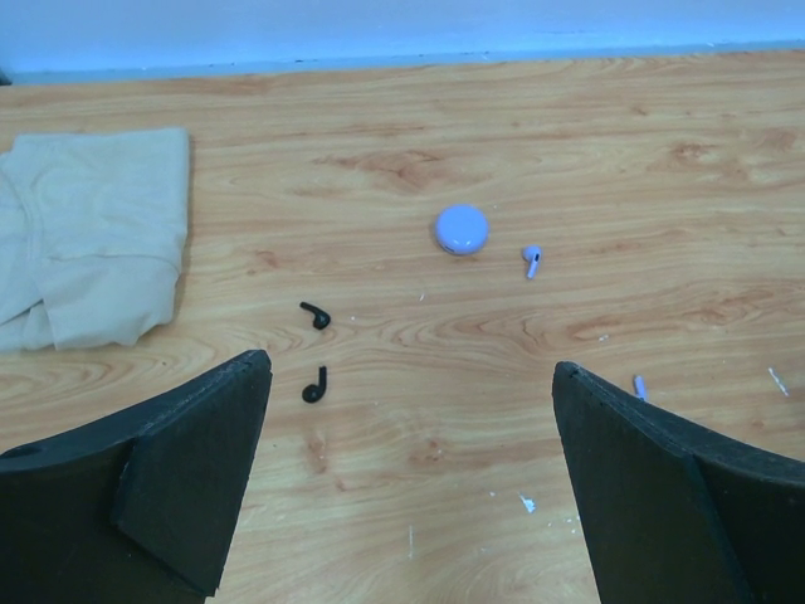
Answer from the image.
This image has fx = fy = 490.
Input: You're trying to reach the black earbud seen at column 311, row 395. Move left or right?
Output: left
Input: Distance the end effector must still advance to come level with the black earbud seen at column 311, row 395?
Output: 116 millimeters
